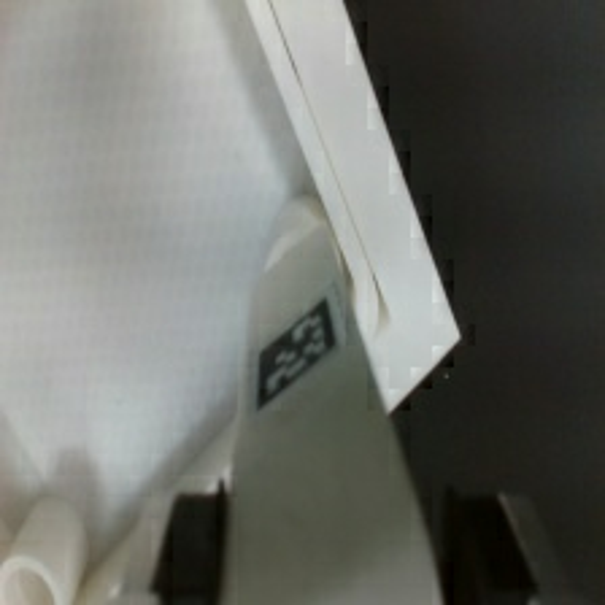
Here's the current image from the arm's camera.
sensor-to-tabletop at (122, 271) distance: 200mm
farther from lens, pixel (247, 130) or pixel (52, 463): pixel (52, 463)
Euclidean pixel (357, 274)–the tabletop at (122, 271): 111mm
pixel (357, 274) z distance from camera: 171mm
